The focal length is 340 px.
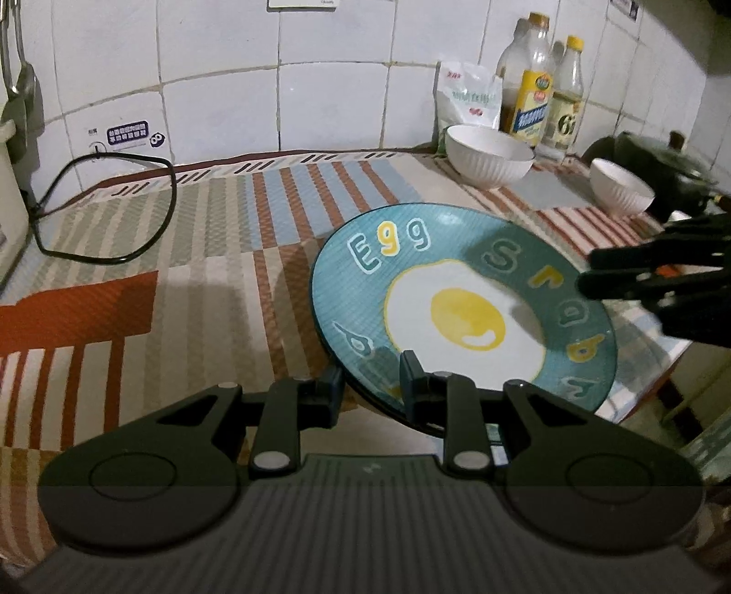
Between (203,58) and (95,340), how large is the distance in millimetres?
338

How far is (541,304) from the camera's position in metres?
0.234

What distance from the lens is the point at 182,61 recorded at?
306mm

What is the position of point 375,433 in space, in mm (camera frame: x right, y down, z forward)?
(4, 87, 181)

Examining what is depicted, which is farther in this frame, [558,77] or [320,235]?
[558,77]

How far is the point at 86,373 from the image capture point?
0.584 feet

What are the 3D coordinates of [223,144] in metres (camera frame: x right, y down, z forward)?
(-0.194, -0.184, 0.403)

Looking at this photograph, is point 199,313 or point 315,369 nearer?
point 315,369

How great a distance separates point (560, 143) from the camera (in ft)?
1.644

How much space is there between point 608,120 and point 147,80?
2.923 ft

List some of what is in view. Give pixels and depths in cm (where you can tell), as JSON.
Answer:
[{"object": "oil bottles", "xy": [532, 95], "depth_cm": 42.5}, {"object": "dark pot", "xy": [657, 160]}, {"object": "larger bowl", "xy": [488, 155], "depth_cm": 35.3}, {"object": "smaller bowl", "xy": [618, 192], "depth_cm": 38.0}, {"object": "bench", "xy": [182, 256], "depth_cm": 27.6}]

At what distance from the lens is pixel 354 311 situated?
20.1 centimetres

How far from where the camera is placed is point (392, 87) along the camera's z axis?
42.9 centimetres

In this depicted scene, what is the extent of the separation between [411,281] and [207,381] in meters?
0.156

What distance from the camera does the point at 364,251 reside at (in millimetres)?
237

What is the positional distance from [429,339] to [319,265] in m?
0.081

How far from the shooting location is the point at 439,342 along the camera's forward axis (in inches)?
8.17

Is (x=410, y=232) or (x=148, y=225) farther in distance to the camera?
(x=148, y=225)
